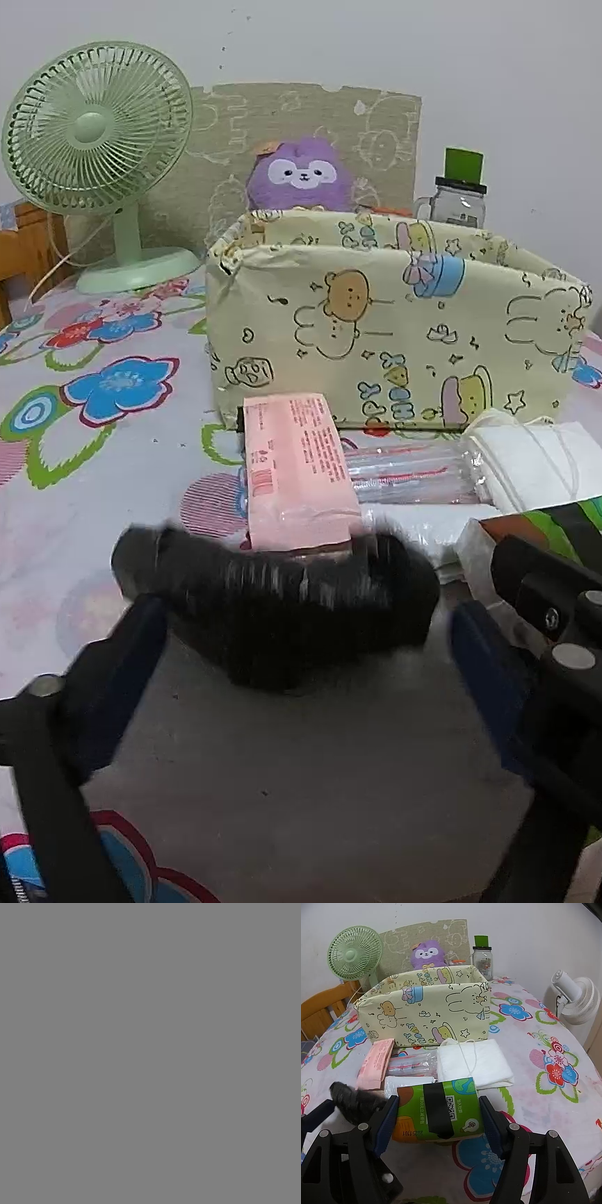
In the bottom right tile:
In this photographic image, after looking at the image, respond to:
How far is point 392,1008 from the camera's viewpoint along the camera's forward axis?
172 mm

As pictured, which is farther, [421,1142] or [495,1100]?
[495,1100]

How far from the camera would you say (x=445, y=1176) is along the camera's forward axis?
0.095m

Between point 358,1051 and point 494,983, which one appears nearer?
point 358,1051

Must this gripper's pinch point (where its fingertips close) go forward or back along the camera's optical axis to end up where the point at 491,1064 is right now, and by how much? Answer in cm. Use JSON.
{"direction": "forward", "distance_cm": 3.8}

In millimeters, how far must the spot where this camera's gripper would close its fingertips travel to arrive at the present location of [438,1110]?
24

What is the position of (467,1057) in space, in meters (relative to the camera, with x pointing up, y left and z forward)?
(-0.005, -0.020, 0.170)

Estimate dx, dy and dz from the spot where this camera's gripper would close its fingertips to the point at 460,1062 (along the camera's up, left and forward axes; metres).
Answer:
(0.033, -0.021, 0.040)

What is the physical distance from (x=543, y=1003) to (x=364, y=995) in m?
0.881

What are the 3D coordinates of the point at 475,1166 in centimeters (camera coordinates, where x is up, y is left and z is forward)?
(-10.4, -2.5, 10.1)

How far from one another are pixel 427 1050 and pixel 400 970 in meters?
0.556

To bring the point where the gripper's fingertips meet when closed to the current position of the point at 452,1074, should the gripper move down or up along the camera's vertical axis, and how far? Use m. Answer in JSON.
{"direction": "up", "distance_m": 0.020}

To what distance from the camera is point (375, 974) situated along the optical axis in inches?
18.05

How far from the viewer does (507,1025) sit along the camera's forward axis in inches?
10.12

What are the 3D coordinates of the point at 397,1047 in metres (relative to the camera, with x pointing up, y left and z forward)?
(0.011, 0.089, 0.225)

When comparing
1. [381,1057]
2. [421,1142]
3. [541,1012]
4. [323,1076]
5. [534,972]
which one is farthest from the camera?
[534,972]

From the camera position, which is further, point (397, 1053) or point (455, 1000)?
point (397, 1053)

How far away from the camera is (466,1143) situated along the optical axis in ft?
0.390

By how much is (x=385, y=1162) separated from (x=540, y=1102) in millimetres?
188

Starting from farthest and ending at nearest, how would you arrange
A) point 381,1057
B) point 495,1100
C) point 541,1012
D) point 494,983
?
point 494,983 → point 541,1012 → point 381,1057 → point 495,1100

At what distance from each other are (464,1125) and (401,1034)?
0.163 meters

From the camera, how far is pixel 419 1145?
11.9 centimetres

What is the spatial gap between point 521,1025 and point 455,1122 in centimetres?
23.9

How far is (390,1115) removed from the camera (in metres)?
0.086

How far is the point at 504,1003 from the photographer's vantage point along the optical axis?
0.329 m

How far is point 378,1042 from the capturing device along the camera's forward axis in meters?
0.206

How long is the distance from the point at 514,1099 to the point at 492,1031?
5.24 inches
